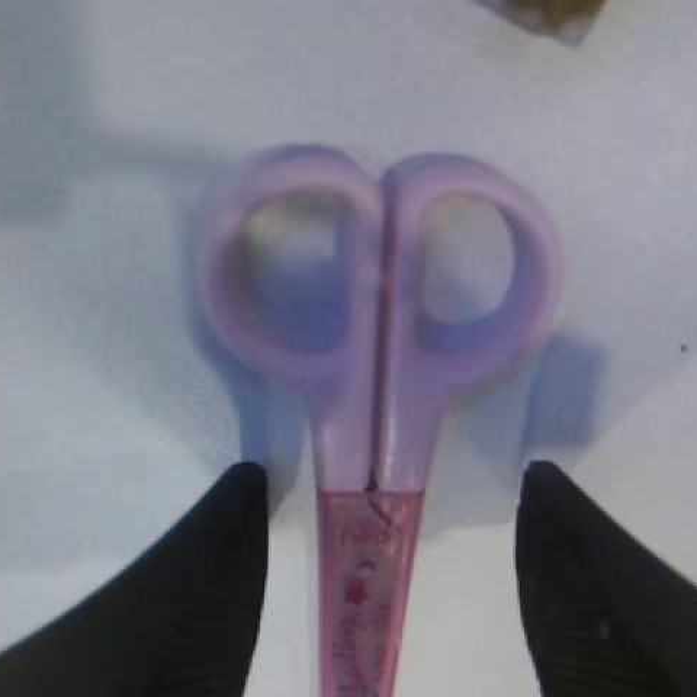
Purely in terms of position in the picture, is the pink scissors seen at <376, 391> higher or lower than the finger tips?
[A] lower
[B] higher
[B] higher
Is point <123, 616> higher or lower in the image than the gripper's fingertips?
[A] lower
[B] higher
[A] lower
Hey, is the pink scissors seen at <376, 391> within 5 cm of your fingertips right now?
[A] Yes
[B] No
[A] Yes
